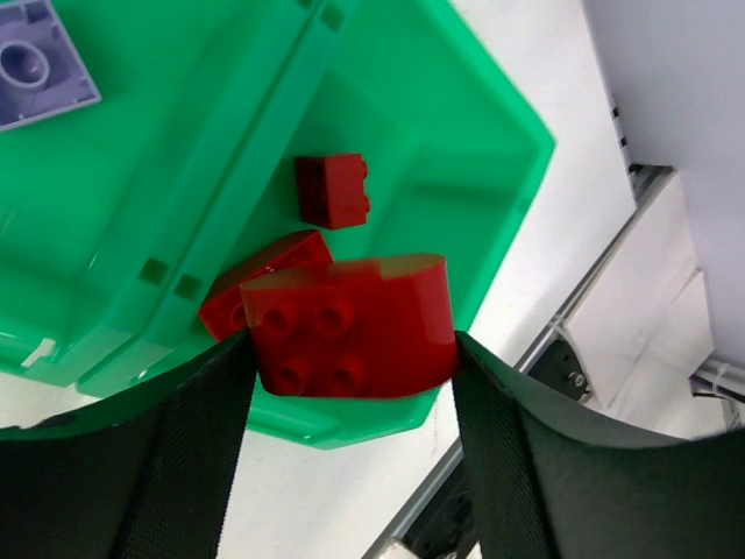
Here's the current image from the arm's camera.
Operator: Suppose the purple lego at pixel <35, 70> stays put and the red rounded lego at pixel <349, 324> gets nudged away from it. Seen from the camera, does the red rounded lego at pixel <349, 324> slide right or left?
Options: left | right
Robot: right
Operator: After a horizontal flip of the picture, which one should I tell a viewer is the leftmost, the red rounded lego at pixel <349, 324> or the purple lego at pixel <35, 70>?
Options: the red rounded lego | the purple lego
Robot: the red rounded lego
